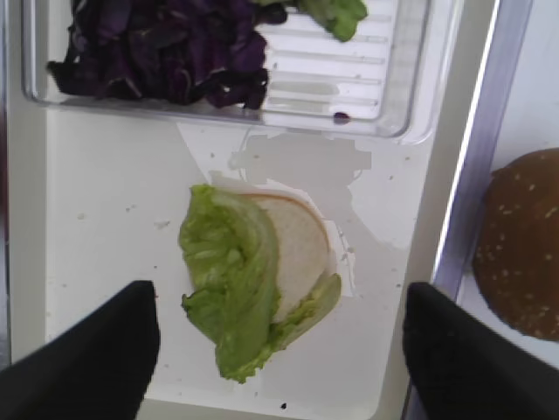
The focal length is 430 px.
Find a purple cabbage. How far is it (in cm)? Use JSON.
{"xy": [177, 52], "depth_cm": 23.3}
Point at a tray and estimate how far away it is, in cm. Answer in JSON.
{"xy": [373, 78], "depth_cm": 24.4}
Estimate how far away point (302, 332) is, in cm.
27.8
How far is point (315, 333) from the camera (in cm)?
28.4
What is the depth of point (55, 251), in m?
0.280
